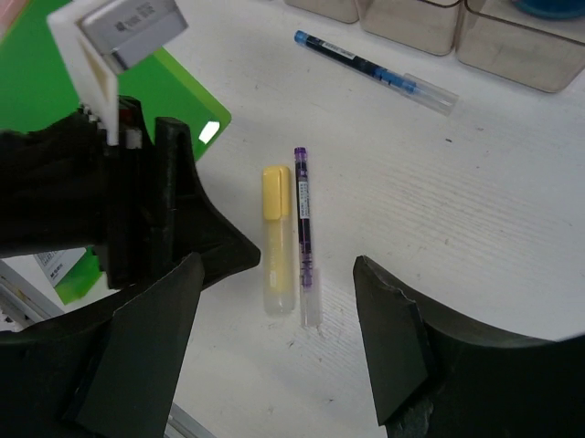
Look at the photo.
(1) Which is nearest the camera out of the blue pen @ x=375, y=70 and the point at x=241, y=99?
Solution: the blue pen @ x=375, y=70
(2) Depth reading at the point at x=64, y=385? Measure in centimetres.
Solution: 6.1 cm
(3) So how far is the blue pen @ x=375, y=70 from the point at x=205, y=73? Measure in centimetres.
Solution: 15.8 cm
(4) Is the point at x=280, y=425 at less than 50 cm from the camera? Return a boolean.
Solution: true
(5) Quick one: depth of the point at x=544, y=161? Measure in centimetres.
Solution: 23.7 cm
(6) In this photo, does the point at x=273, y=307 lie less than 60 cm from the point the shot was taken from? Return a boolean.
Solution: true
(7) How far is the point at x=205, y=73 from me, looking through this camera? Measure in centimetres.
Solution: 33.2 cm
